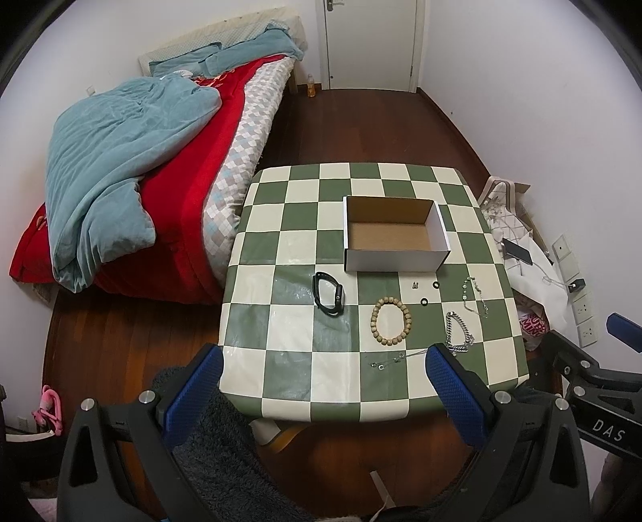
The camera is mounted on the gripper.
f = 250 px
For this image, determine the depth of point (451,82). No need to be exact. Write numbers in words. -> one hundred twenty-one centimetres
For this image, determine the depth of point (113,287). No need to be exact. Write numbers in words. -> sixty-four centimetres
For this image, determine the depth of point (399,331). No need to be exact. Write numbers in words. -> thirty-eight centimetres
